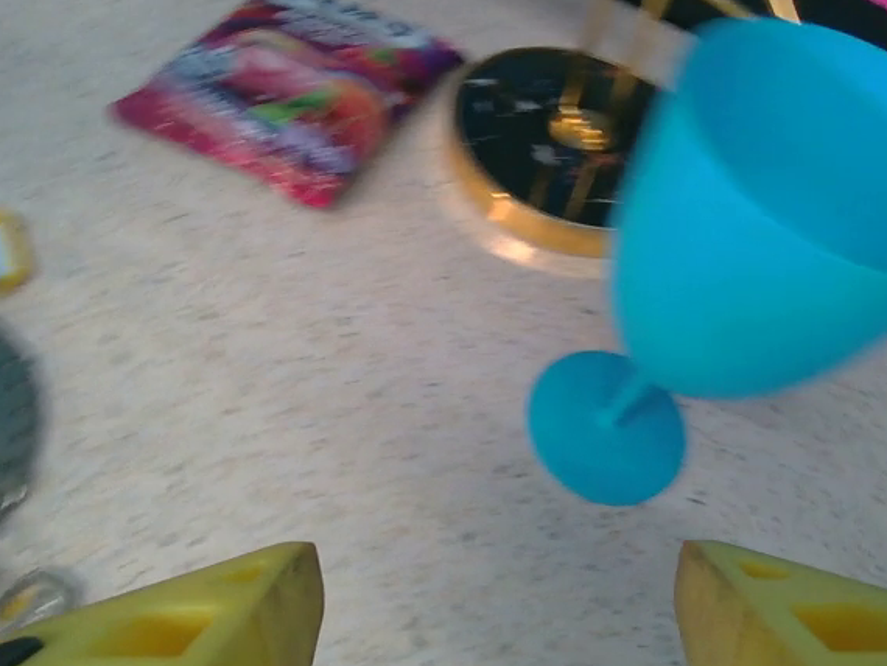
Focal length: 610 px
The left-right offset of the glossy red-and-purple packet near <283, 92> with respect to the end effector is 4 inches to the left.
Along the gripper's pointing direction, the glossy red-and-purple packet near <283, 92> lies ahead of the fingertips by 10 inches.
To bring the jaws onto the glossy red-and-purple packet near <283, 92> vertically in the wrist view, the gripper should travel 2 inches up.
